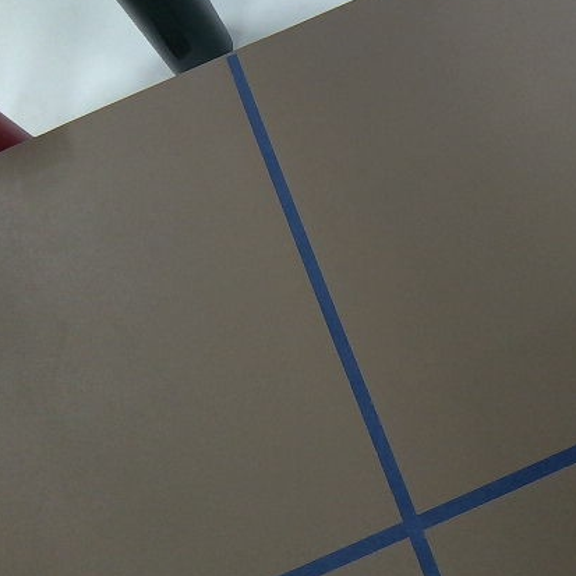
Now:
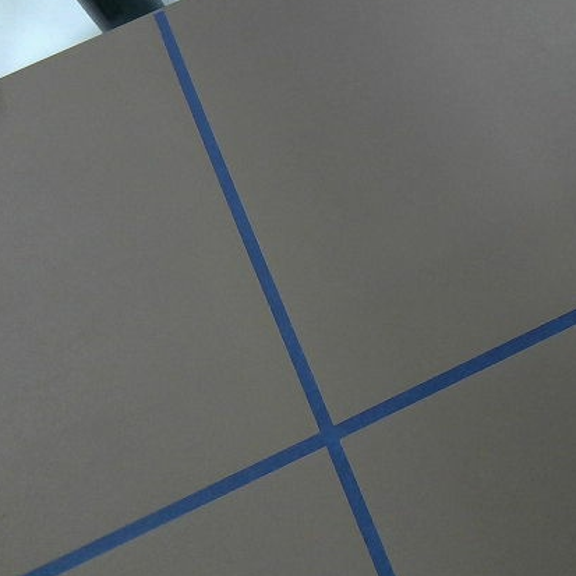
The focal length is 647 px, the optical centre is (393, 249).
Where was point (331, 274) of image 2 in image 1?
[413, 347]
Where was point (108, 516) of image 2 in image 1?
out of view
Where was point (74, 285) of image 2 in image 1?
[145, 348]
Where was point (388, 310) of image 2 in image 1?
[475, 390]
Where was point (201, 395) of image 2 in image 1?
[277, 474]
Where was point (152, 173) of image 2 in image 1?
[225, 230]
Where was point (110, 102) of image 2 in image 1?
[182, 152]
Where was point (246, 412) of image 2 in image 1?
[324, 494]
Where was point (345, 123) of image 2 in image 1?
[427, 181]
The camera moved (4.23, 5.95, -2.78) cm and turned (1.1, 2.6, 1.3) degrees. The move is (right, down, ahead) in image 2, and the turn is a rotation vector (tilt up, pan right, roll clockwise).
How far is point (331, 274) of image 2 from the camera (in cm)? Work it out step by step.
Match in image 1: (413, 347)
Lens distortion: small
Without the rotation = (413, 347) rotated by (-1.1, -2.6, -1.3) degrees = (386, 360)
Disparity in y = 360 − 274 = 86 px
Pixels from centre = 360 − 249 = 111 px
Depth = (focal length × move down − pixels from centre × move ahead) / disparity = (647 × 5.95 − 111 × (-2.78)) / 86 = (3849.65 − (-308.58)) / 86 = 4158.23 / 86 = 48.4 cm
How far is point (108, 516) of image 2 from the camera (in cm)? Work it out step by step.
Match in image 1: out of view, so can't triangulate
Depth by eye ≈ 44.4 cm
